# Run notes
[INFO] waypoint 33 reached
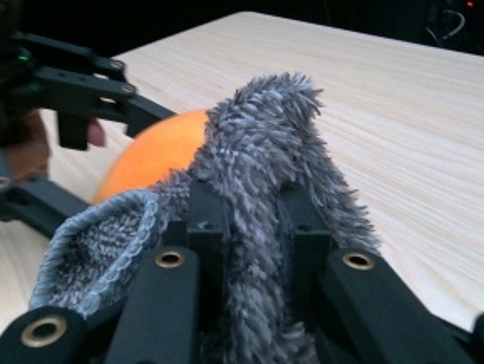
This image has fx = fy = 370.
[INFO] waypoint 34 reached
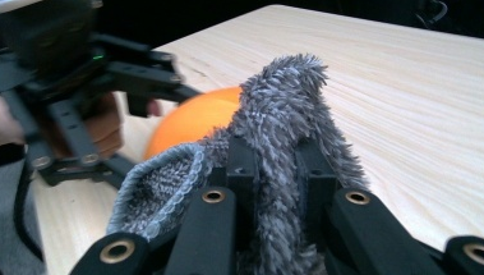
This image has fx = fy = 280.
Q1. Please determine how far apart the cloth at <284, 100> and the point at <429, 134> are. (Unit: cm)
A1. About 25.4 centimetres

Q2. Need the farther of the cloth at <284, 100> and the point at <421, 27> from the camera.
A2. The point at <421, 27>

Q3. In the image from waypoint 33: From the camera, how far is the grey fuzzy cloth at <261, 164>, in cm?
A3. About 8.6 centimetres

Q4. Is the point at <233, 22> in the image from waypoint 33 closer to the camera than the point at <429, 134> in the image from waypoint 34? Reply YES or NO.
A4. NO

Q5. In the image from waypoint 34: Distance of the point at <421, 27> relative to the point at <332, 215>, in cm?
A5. About 185.3 centimetres

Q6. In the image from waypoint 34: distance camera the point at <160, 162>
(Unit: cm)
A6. About 9.4 centimetres

